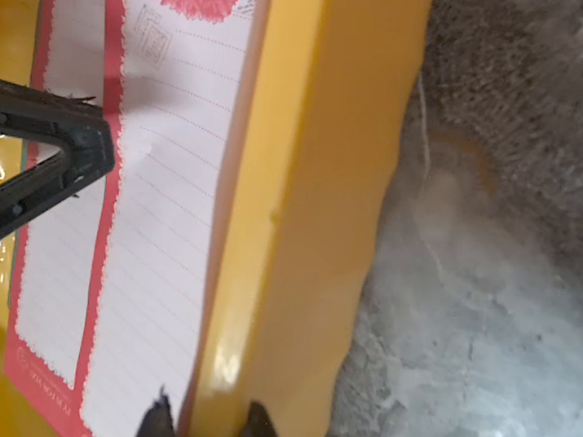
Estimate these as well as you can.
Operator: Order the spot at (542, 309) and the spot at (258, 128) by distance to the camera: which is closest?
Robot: the spot at (258, 128)
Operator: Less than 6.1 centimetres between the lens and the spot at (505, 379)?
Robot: no
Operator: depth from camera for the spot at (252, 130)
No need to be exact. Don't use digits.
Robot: eight centimetres
